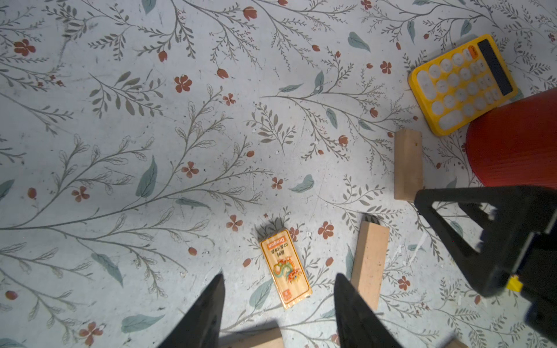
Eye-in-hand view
If the plain plank @ (369, 264) is dragged toward the yellow calculator, which side of the plain plank @ (369, 264) leads, right or left?
right

Explaining to a person looking back at the camera: is the yellow calculator on their right or left relative to the printed plank @ (285, 268)?
left

Suppose the printed plank @ (285, 268) leans over sideways onto the plain plank @ (369, 264). Which side of the printed plank @ (285, 268) should be propped, right or left, camera's view?
right

